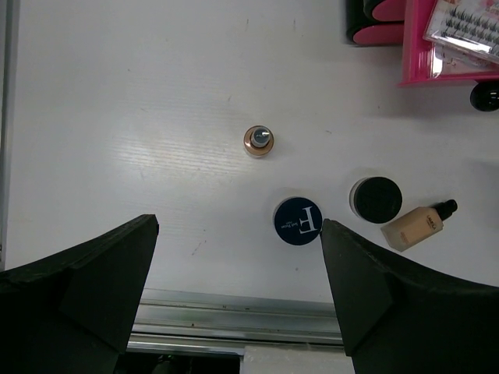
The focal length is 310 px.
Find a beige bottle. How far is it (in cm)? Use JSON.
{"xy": [422, 222], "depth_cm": 39.6}
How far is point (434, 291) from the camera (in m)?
0.061
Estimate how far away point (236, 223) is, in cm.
42.2
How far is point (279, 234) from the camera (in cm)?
39.8
